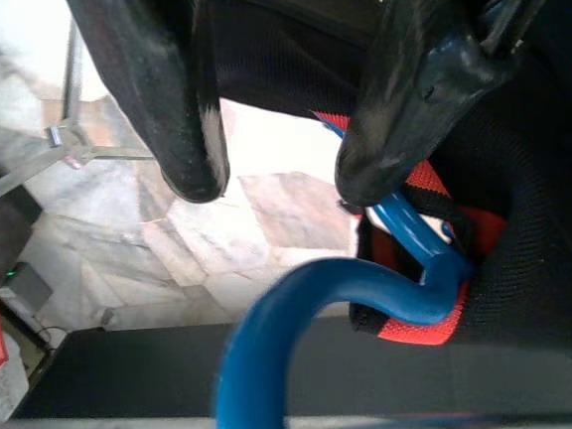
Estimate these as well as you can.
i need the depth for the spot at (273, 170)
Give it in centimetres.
95.5
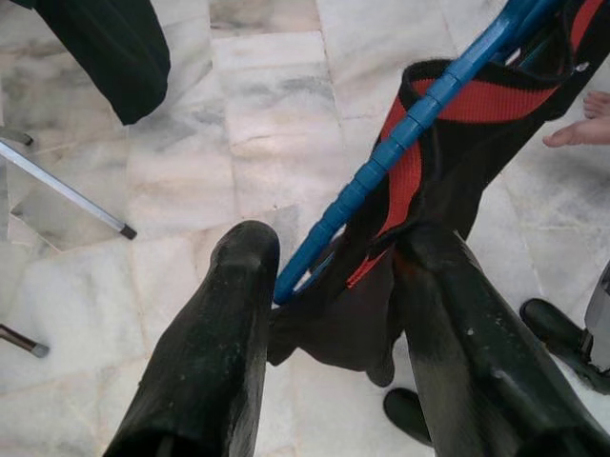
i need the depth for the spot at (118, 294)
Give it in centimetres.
86.7
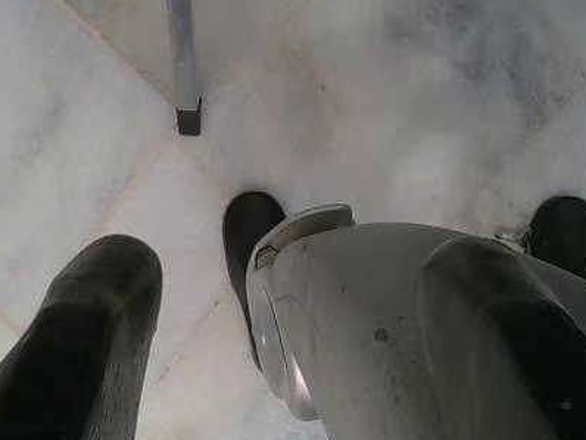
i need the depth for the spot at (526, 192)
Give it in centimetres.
65.6
